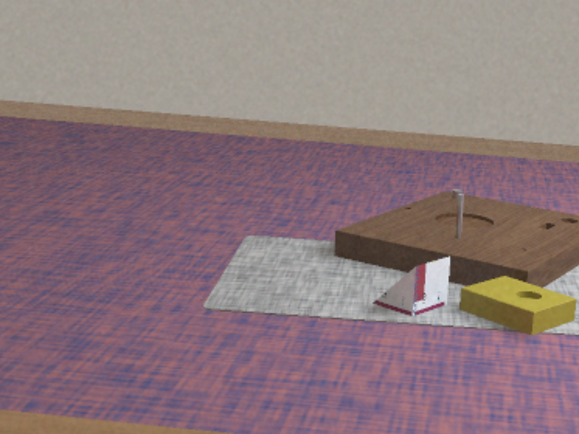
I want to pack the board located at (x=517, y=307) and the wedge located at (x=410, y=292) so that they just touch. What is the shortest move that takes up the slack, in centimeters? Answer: 1.3
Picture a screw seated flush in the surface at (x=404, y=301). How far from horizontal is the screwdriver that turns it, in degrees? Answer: 0
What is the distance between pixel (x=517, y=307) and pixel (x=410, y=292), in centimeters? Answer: 7.9
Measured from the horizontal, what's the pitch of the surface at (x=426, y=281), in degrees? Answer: 90
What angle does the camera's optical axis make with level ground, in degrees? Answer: 14
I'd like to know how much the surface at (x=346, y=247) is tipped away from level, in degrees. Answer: 90
